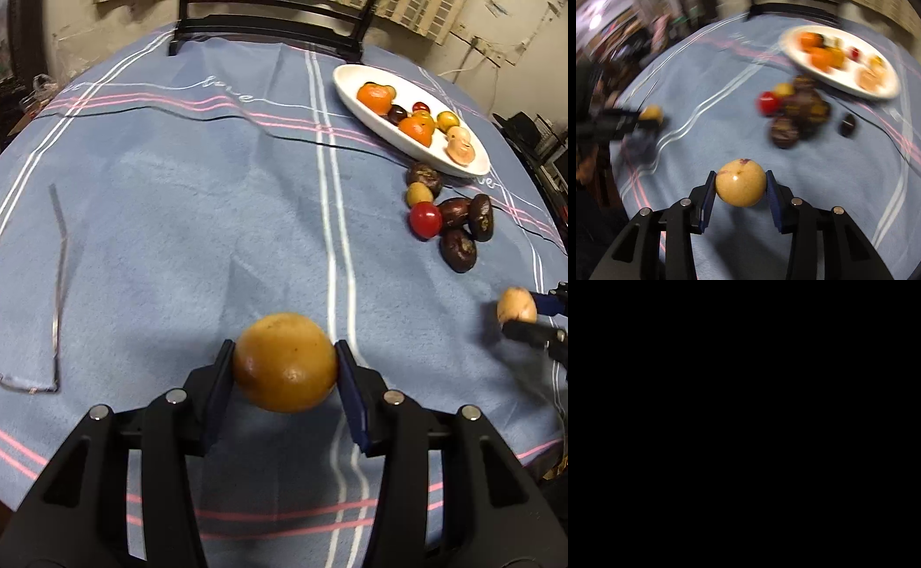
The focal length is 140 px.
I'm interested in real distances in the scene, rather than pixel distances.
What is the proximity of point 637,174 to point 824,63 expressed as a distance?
0.348m

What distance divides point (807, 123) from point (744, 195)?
8.8 centimetres

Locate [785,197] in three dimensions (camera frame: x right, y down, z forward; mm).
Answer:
(23, 37, 85)

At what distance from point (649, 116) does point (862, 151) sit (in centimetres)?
29.9

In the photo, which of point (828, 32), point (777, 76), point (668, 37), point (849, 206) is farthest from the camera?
point (668, 37)

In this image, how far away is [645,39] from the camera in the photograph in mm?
2431

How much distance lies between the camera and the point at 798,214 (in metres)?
0.068

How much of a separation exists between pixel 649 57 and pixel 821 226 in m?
2.521

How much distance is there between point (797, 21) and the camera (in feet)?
1.133

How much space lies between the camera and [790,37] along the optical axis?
238 mm

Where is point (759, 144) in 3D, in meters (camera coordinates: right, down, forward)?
(0.013, 0.005, 0.172)

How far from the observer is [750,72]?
0.798 ft

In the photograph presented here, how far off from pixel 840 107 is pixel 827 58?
0.264ft

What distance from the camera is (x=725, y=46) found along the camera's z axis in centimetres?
30.2

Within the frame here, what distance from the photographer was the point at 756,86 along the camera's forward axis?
8.81 inches

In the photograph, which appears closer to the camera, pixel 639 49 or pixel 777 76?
pixel 777 76

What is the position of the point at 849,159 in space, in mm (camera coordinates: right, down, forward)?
(121, 24, 140)

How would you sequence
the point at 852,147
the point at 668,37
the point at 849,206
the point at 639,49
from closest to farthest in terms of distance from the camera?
the point at 849,206, the point at 852,147, the point at 668,37, the point at 639,49

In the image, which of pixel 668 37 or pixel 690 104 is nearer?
pixel 690 104

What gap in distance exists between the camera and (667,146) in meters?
0.193

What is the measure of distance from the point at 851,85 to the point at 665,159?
280 mm

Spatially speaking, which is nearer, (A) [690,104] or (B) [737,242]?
(B) [737,242]

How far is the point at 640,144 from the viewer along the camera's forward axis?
8.15 inches
